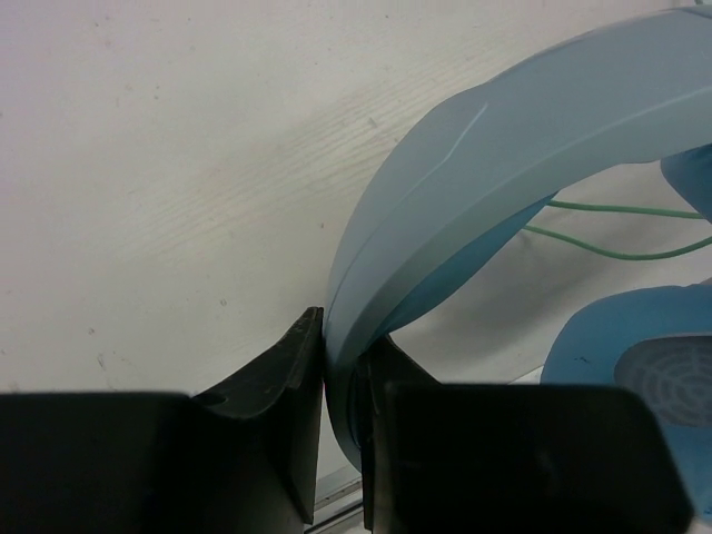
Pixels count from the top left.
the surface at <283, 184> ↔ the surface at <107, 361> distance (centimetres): 17.0
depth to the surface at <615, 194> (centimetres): 30.6
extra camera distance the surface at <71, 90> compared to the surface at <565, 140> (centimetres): 21.1
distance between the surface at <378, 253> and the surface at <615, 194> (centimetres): 28.4
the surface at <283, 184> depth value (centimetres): 29.2
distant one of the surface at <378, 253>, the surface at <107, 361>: surface at <107, 361>
